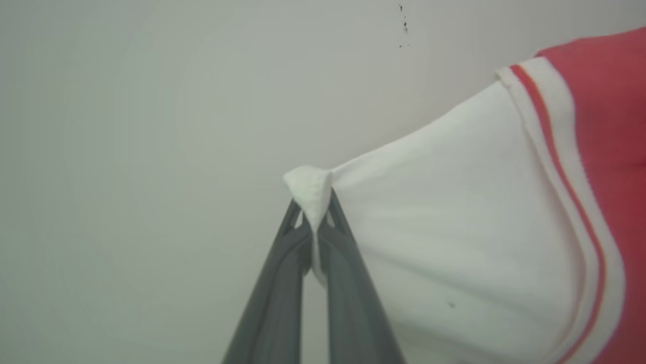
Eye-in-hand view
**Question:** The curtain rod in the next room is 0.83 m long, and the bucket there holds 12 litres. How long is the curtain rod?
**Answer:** 0.83 m

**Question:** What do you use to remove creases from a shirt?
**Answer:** An iron

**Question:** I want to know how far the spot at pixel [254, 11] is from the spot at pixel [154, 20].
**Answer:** ~14.3 cm

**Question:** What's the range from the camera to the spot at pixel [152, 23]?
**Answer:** ~37.0 cm

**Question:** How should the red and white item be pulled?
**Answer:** Gently, without snagging it

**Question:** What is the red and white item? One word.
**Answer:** Fabric

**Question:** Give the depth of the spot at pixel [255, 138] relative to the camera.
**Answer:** ~41.7 cm

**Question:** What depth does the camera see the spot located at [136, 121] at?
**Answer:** ~38.9 cm

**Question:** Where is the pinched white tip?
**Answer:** Between the dark gripper jaws

